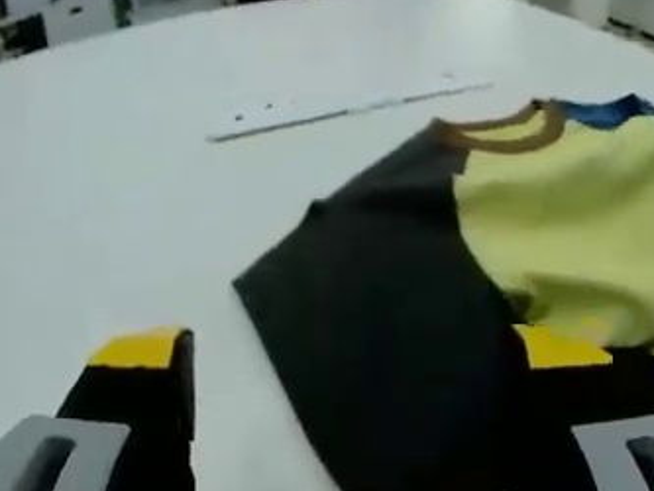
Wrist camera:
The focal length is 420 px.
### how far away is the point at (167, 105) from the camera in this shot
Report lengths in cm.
Its depth is about 39.6 centimeters.

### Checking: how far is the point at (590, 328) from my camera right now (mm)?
158 millimeters, roughly.

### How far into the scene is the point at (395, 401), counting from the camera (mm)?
The point at (395, 401) sits about 160 millimeters away.

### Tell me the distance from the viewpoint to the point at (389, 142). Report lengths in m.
Estimated at 0.319 meters.

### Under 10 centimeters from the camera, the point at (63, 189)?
Nope.

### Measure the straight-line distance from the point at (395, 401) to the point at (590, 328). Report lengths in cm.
I get 9.1 centimeters.

